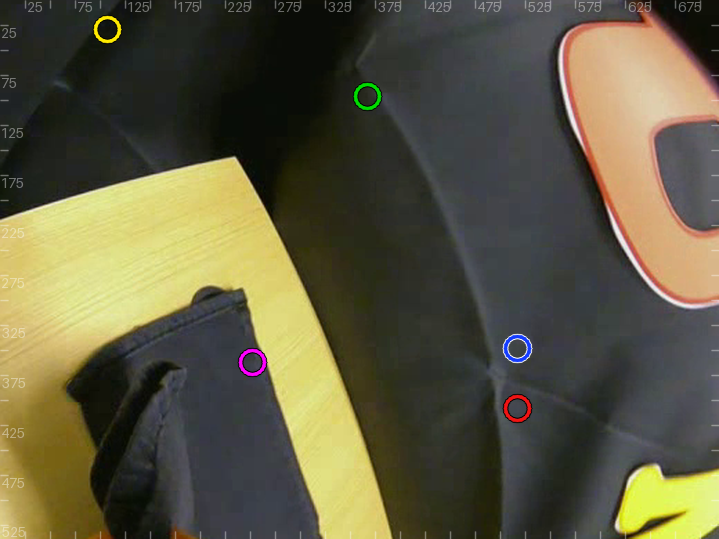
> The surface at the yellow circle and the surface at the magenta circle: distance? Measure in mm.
454 mm
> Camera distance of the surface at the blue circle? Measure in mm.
380 mm
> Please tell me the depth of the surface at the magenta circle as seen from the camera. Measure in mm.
365 mm
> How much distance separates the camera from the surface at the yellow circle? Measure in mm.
394 mm
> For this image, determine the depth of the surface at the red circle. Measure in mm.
389 mm
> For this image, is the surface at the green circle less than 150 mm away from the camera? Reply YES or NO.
NO
